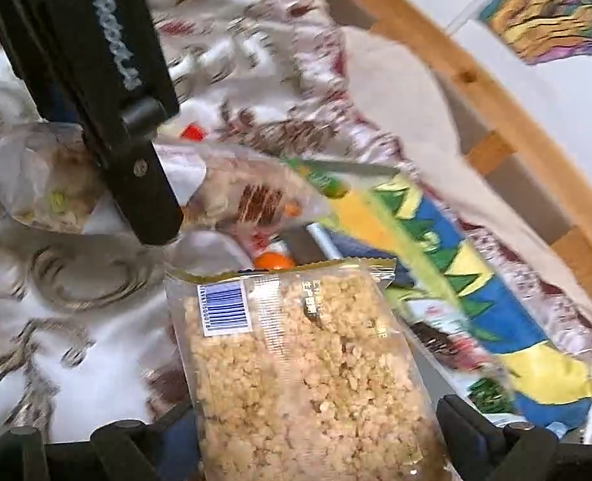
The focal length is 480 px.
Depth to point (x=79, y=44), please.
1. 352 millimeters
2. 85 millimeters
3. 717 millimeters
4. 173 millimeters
2
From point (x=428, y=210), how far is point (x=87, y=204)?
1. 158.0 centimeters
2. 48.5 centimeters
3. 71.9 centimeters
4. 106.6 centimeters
2
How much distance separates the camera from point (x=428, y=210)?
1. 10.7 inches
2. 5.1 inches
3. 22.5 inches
3
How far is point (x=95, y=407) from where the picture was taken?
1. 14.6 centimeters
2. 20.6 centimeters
2
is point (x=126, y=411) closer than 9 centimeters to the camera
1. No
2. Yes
1
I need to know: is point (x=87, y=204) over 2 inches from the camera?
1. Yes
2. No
1
